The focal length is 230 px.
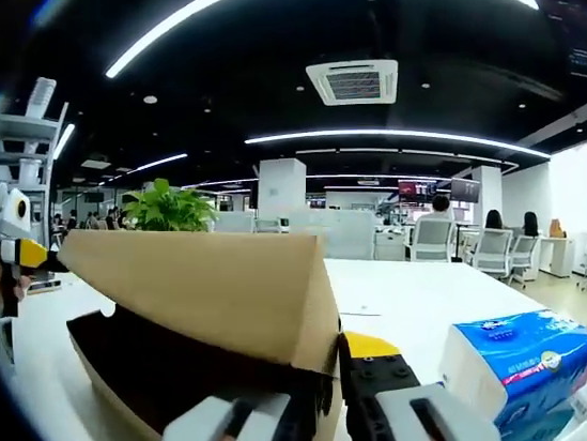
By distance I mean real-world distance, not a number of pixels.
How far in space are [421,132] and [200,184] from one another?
16.073ft

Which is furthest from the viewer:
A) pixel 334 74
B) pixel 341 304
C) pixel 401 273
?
pixel 334 74

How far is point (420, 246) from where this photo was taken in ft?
6.840

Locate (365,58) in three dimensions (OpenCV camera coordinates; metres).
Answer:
(0.642, -1.628, 1.728)

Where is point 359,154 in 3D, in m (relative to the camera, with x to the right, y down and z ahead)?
(1.487, -1.527, 4.853)

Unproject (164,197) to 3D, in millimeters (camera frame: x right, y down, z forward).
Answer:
(-438, -81, 666)

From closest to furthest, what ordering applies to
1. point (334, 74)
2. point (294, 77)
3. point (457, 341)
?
point (457, 341) → point (334, 74) → point (294, 77)

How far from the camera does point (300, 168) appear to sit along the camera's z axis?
5493 mm

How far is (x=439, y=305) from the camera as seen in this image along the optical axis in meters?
0.420

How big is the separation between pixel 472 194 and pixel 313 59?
2911 millimetres

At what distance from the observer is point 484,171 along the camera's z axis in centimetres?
399.1

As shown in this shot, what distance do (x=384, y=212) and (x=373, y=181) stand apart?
0.755m

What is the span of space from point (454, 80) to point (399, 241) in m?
2.264

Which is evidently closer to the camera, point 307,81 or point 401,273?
point 401,273

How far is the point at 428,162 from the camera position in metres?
4.528

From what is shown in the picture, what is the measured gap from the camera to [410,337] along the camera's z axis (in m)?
0.310

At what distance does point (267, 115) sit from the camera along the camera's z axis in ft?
10.675

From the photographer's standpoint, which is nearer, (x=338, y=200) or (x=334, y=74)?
(x=334, y=74)

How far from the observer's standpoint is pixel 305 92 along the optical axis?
2.642 metres

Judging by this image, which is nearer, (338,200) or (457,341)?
(457,341)

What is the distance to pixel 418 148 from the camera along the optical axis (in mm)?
4135

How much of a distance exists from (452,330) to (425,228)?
2312mm

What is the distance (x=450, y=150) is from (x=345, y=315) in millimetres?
5118
